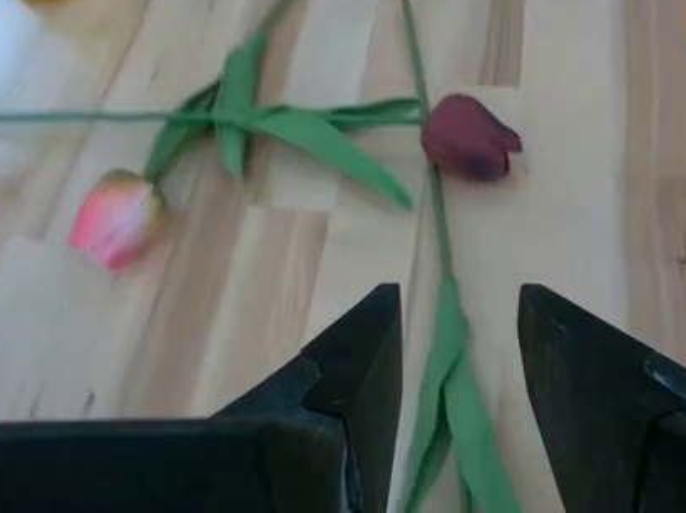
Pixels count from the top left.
> In image pixel coordinates, with x growing rightward, does the pink tulip at column 124, row 209 have a smaller x value than the dark red tulip at column 465, row 137?
yes
> Tallying items from right to left across the image, does the dark red tulip at column 465, row 137 get tallied before the long leaf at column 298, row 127?
yes
> After rotating the image 180 degrees, is the pink tulip at column 124, row 209 on the left or right of the long leaf?
right
